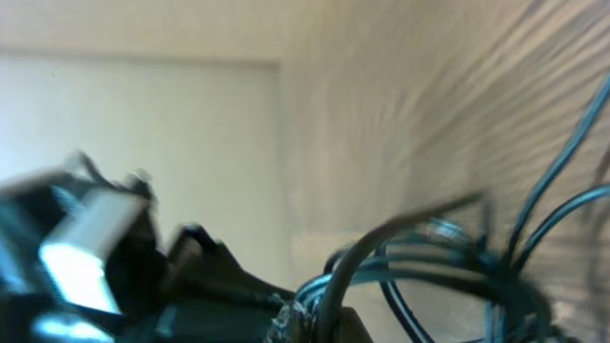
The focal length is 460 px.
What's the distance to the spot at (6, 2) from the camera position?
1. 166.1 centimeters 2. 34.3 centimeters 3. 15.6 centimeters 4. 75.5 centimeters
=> 4. 75.5 centimeters
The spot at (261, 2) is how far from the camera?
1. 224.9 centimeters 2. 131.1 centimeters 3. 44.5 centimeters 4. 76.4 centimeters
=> 4. 76.4 centimeters
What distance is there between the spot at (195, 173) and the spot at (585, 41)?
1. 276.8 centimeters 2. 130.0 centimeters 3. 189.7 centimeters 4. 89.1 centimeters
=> 4. 89.1 centimeters
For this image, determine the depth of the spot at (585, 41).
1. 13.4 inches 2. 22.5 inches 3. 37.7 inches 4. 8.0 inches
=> 4. 8.0 inches
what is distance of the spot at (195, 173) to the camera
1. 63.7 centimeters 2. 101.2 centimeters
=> 2. 101.2 centimeters
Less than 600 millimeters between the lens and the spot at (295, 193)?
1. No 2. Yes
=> 1. No
